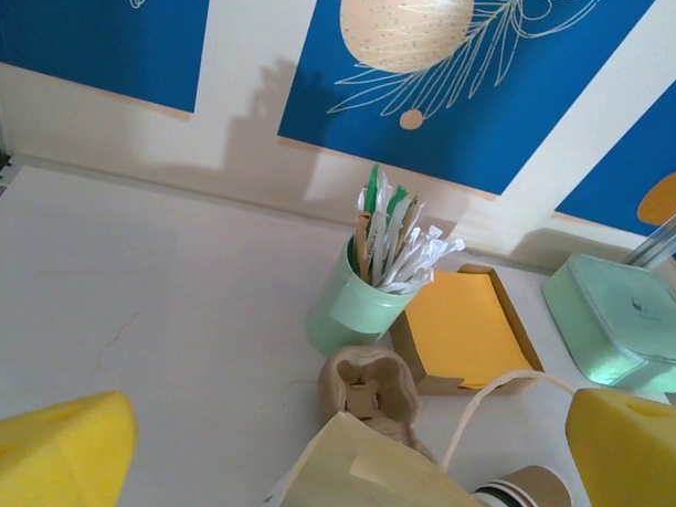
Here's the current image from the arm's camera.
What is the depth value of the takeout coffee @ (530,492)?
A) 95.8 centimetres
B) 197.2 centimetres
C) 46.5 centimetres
C) 46.5 centimetres
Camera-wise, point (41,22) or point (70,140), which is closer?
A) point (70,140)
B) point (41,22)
B) point (41,22)
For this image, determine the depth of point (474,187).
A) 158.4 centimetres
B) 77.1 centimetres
B) 77.1 centimetres
